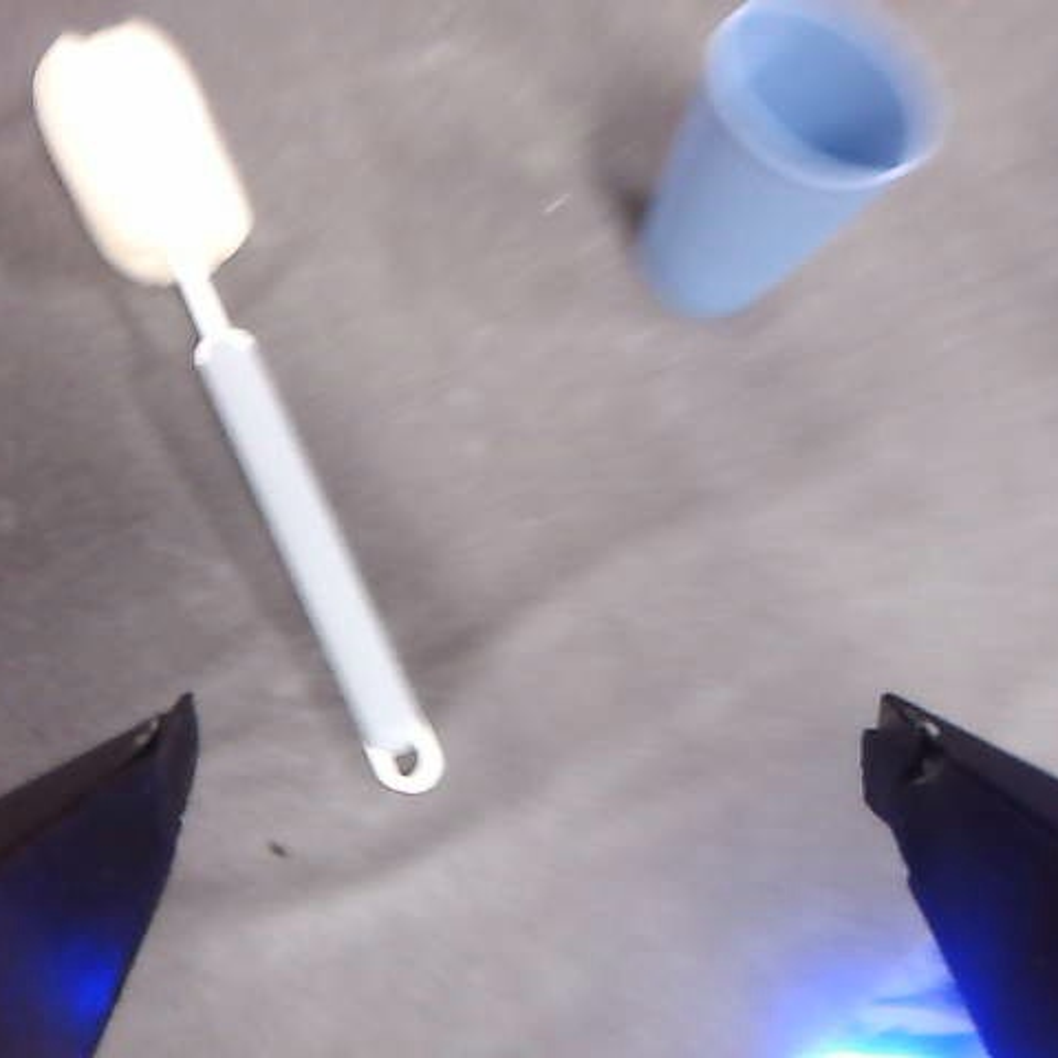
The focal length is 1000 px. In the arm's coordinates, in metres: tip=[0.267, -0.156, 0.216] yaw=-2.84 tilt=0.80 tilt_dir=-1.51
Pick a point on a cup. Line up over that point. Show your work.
Cup: pixel (785, 155)
Going straight down, the gripper lands at: (383, 874)
Offset right in the image ≈ 0.111 m
Offset up in the image ≈ 0.221 m
Image right, in the arm's axes = (cos(yaw), sin(yaw)) = (cos(-2.84), sin(-2.84)) = (-0.955, -0.297)
Image up, in the arm's axes = (-sin(yaw), cos(yaw)) = (0.297, -0.955)
Move = offset right × image right + offset up × image up = 0.111 × (-0.955, -0.297) + 0.221 × (0.297, -0.955) = (-0.040, -0.244) m
Target = tip + move = (0.267, -0.156) + (-0.040, -0.244) = (0.227, -0.400) m
Length of the move = √((-0.040)² + (-0.244)²) = 0.247 m
Lined up to begin with (within 0.02 m)? 0.247 ≥ 0.02, so no
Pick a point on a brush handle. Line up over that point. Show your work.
Brush handle: pixel (303, 554)
Going straight down, the gripper lands at: (383, 874)
Offset right in the image ≈ -0.034 m
Offset up in the image ≈ 0.097 m
Image right, in the arm's axes = (cos(yaw), sin(yaw)) = (cos(-2.84), sin(-2.84)) = (-0.955, -0.297)
Image up, in the arm's axes = (-sin(yaw), cos(yaw)) = (0.297, -0.955)
Move = offset right × image right + offset up × image up = -0.034 × (-0.955, -0.297) + 0.097 × (0.297, -0.955) = (0.061, -0.083) m
Target = tip + move = (0.267, -0.156) + (0.061, -0.083) = (0.328, -0.239) m
Length of the move = √(0.061² + (-0.083)²) = 0.103 m
Lined up to begin with (within 0.02 m)? 0.103 ≥ 0.02, so no
